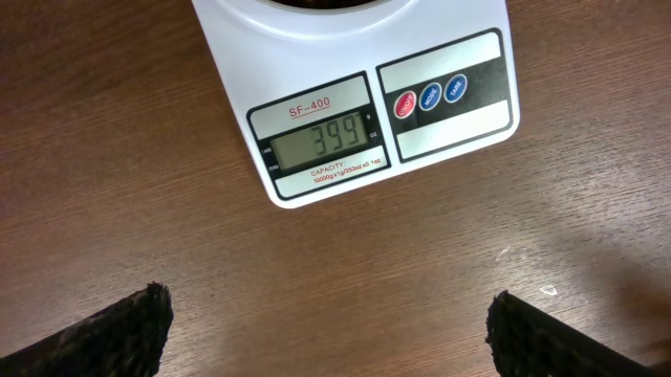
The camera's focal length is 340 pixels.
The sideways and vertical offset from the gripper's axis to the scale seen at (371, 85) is 2.0 centimeters to the right and 4.2 centimeters up.
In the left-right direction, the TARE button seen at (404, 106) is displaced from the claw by 3.8 centimeters to the right.
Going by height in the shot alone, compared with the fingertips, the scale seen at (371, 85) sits higher.
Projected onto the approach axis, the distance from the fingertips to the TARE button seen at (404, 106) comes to 11.8 centimeters.
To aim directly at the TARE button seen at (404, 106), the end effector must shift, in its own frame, up.
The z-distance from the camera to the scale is 18.2 centimeters.
